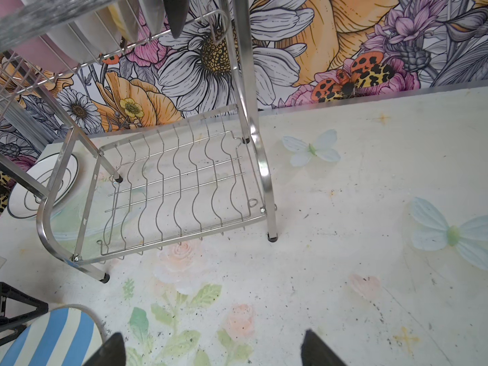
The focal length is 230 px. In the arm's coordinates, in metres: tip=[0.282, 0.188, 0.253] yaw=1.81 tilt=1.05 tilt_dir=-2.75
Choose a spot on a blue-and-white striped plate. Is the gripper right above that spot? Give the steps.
Blue-and-white striped plate: at (59, 341)
Spot straight below the gripper: (262, 359)
Error right in the image ≈ -0.322 m
Error up in the image ≈ 0.023 m
Image right, in the arm's axes = (cos(yaw), sin(yaw)) = (cos(1.81), sin(1.81)) = (-0.237, 0.972)
Image up, in the arm's axes = (-sin(yaw), cos(yaw)) = (-0.972, -0.237)
Move = error right · image right + error up · image up = -0.322 · (-0.237, 0.972) + 0.023 · (-0.972, -0.237) = (0.054, -0.318) m
New position = tip + move = (0.282, 0.188) + (0.054, -0.318) = (0.336, -0.130) m
Distance to move = √(0.054² + (-0.318)²) = 0.323 m
Lined up (within 0.02 m)? 0.323 ≥ 0.02, so no
